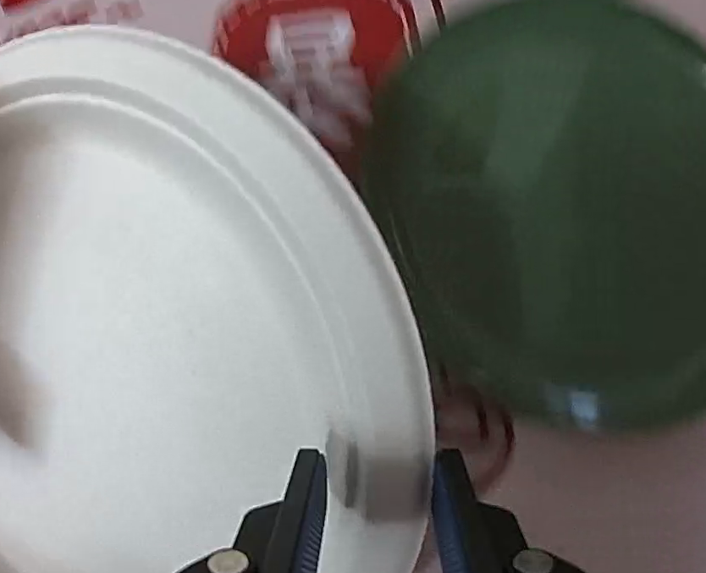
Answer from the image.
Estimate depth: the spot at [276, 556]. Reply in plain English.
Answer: Estimated at 3.1 inches.
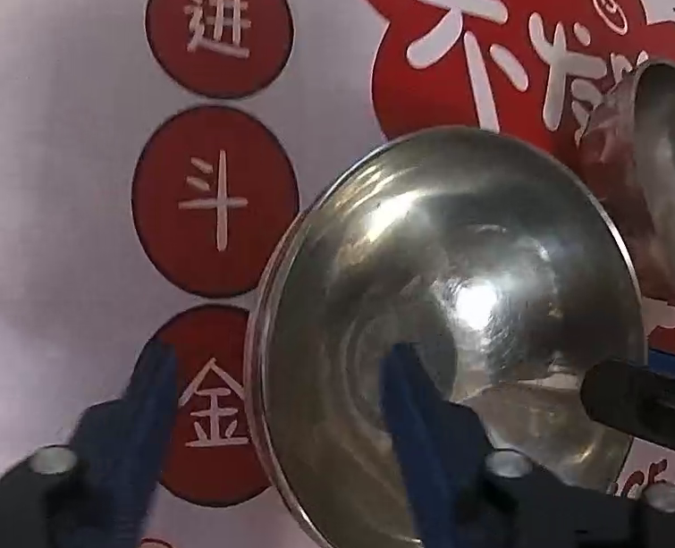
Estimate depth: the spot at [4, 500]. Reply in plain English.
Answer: Estimated at 2.4 inches.
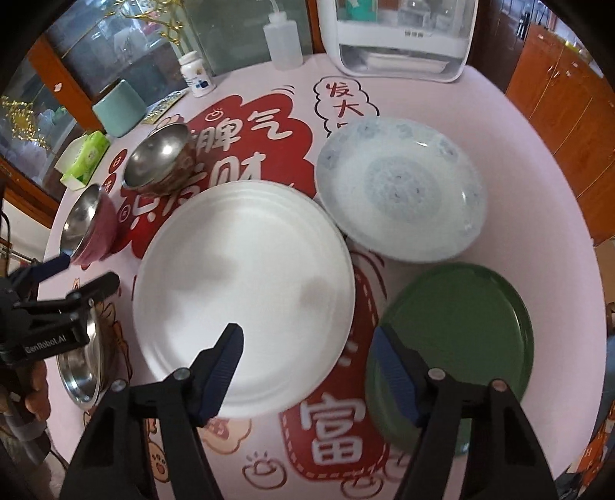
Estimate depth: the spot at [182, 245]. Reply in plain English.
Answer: Estimated at 9.2 inches.
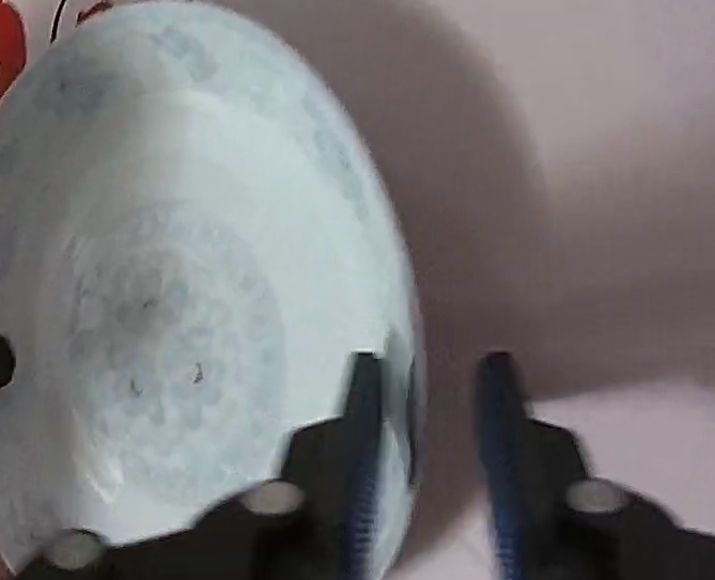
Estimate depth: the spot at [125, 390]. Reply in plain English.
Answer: Estimated at 7.1 inches.
